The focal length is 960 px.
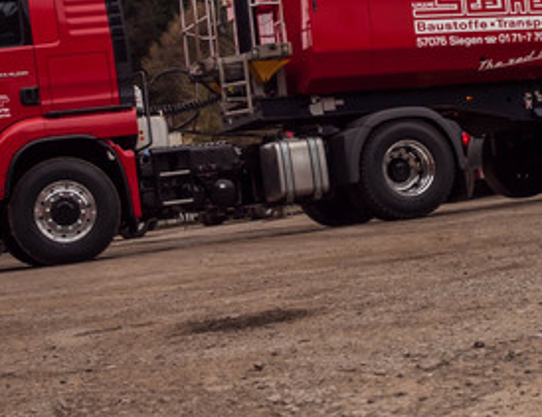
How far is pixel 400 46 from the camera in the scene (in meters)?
10.8

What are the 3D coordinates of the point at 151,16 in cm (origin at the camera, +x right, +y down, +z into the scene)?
(-726, -1169, 5809)

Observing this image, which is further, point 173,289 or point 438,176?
point 438,176

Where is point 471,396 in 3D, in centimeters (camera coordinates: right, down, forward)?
(59, 54, 281)

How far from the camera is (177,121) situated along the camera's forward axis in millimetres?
11797

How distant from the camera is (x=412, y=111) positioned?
35.6 ft

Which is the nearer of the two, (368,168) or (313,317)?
(313,317)

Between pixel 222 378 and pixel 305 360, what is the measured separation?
0.33 meters

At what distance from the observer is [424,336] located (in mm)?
3746

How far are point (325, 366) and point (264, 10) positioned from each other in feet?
27.1

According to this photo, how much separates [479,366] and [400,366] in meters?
0.27

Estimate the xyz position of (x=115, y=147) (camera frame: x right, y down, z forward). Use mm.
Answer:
(-1570, -630, 9814)

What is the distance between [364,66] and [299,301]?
20.2 feet

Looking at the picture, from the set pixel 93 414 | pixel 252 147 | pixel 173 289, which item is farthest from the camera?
pixel 252 147

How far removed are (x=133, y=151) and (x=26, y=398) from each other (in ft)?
22.5

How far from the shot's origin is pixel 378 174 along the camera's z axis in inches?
418

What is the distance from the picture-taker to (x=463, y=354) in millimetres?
3365

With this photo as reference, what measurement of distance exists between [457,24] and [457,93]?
918mm

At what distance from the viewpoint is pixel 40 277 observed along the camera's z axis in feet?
27.6

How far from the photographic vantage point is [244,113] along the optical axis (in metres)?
11.2

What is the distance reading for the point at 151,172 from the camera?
1045 cm

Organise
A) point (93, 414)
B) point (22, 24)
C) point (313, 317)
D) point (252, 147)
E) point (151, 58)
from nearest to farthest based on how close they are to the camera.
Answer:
point (93, 414) < point (313, 317) < point (22, 24) < point (252, 147) < point (151, 58)
